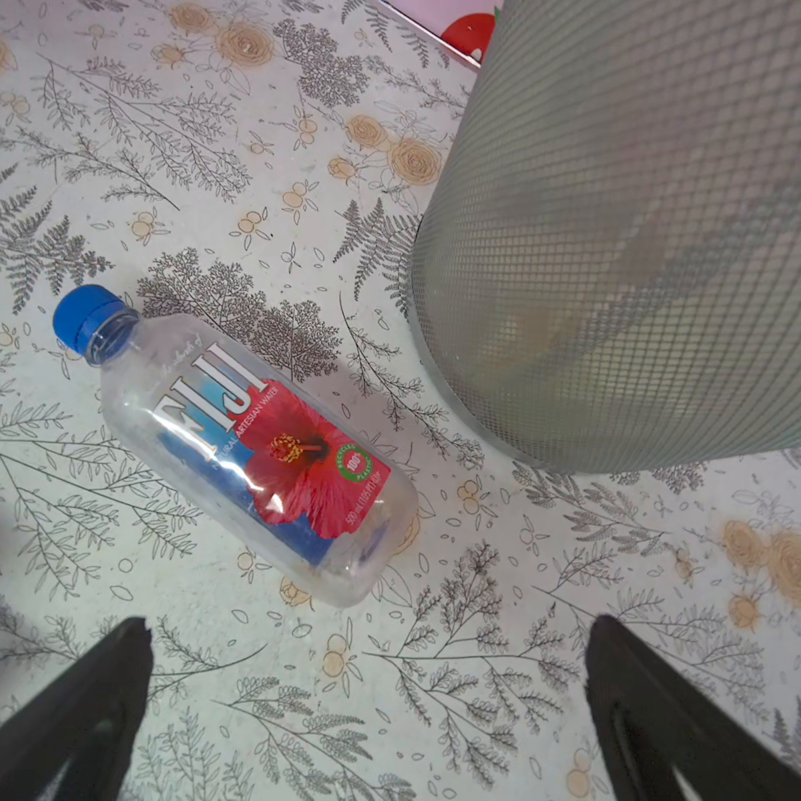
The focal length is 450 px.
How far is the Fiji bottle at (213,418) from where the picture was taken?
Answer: That's 18.1 cm.
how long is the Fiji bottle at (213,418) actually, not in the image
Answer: Probably 18.0 cm.
